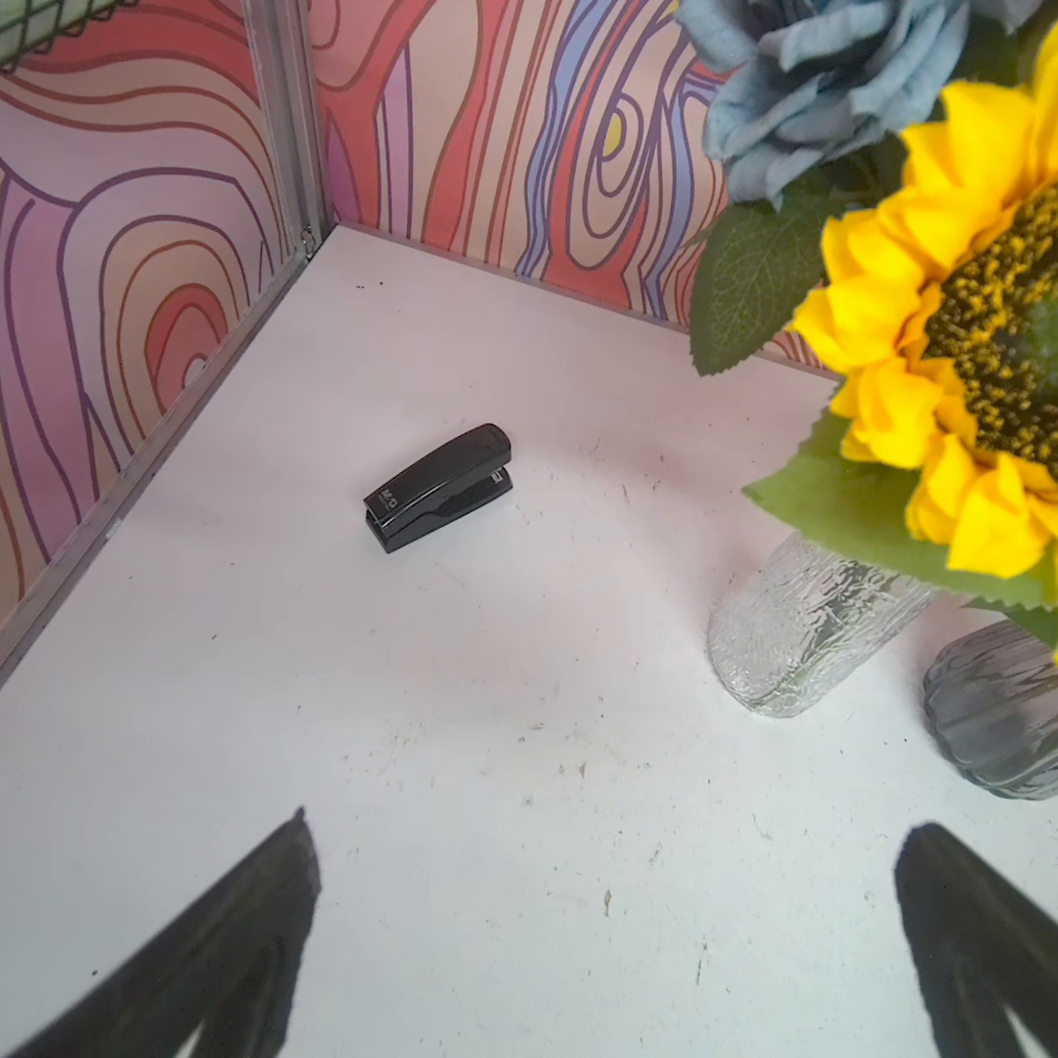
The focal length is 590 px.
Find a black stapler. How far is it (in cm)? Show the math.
Pixel: (442, 487)
Endpoints: (370, 526), (511, 448)
Size in the image = √((511 − 370)² + (526 − 448)²) = 161 px
Actual size ≈ 10.2 cm
Depth = focal length × actual size / size in the image = 590 × 10.2 / 161 = 37.4 cm
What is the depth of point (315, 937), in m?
0.277
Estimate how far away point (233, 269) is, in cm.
49.8
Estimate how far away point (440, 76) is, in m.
0.490
